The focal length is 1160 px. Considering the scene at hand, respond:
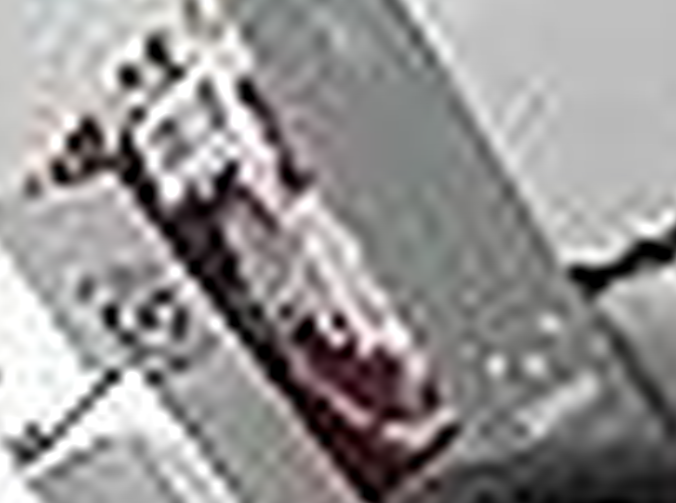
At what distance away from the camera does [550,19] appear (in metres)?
0.530

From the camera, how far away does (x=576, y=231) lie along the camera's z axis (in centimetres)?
60.5

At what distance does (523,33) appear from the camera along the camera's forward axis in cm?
53.9

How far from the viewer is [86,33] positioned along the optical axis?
646mm
